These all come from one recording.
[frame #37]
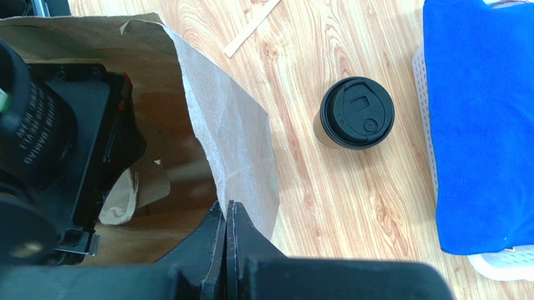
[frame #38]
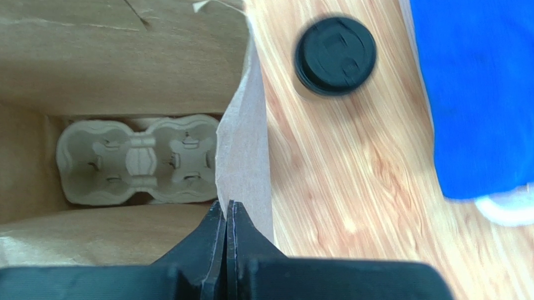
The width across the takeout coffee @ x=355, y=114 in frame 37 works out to 0.087 m.
